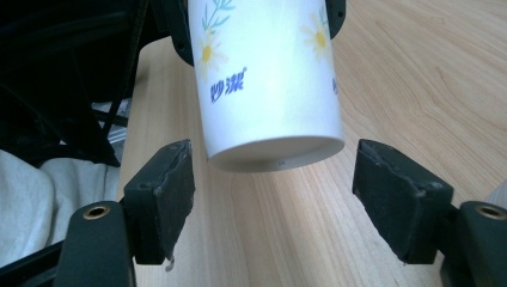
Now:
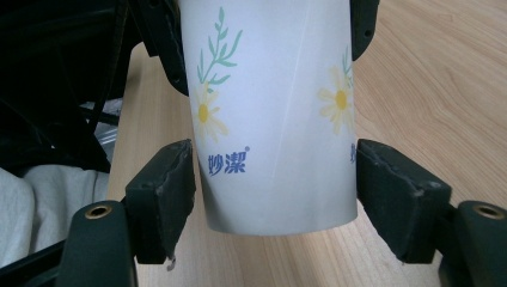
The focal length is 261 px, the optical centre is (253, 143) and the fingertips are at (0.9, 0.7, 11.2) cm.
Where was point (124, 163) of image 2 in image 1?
[135, 155]
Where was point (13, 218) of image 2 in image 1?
[36, 205]
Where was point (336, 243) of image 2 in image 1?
[330, 224]
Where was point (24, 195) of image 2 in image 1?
[44, 184]
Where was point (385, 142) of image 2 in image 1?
[383, 139]
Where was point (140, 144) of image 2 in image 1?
[150, 137]
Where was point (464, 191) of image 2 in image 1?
[449, 180]
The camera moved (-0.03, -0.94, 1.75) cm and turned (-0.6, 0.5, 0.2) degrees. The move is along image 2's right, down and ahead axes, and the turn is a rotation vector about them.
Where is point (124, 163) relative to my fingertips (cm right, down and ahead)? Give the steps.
Match in image 1: (135, 155)
Lens distortion: small
Without the rotation = (135, 155) rotated by (0.6, -0.5, -0.2) degrees = (132, 153)
Disparity in y = 153 - 163 = -10 px
Pixels from centre = 153 - 143 = 10 px
Depth = (focal length · move down - pixels from centre · move ahead) / disparity = (261 · (-0.94) - 10 · 1.75) / (-10) = (-245.34 - 17.5) / (-10) = -262.84 / (-10) = 26.3 cm
Right of the camera = (x - centre x) · depth / focal length = (124 - 253) · 26.3 / 261 = -13.0 cm
Down from the camera = (y - centre y) · depth / focal length = (163 - 143) · 26.3 / 261 = 2.0 cm
Offset = (right, down, depth) - fingertips = (-13.0, 2.0, 26.3) - (0.9, 0.7, 11.2) = (-13.9, 1.3, 15.1) cm
Would the fingertips close on that exact spot? no
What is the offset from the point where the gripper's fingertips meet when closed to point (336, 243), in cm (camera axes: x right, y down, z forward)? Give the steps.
Match in image 1: (330, 224)
Lens distortion: small
Without the rotation = (330, 224) rotated by (0.6, -0.5, -0.2) degrees = (328, 221)
Disparity in y = 221 - 243 = -22 px
Pixels from centre = 221 - 143 = 78 px
Depth = (focal length · move down - pixels from centre · move ahead) / disparity = (261 · (-0.94) - 78 · 1.75) / (-22) = (-245.34 - 136.5) / (-22) = -381.84 / (-22) = 17.4 cm
Right of the camera = (x - centre x) · depth / focal length = (336 - 253) · 17.4 / 261 = 5.5 cm
Down from the camera = (y - centre y) · depth / focal length = (243 - 143) · 17.4 / 261 = 6.7 cm
Offset = (right, down, depth) - fingertips = (5.5, 6.7, 17.4) - (0.9, 0.7, 11.2) = (4.6, 6.0, 6.2) cm
Would the fingertips close on that exact spot? no
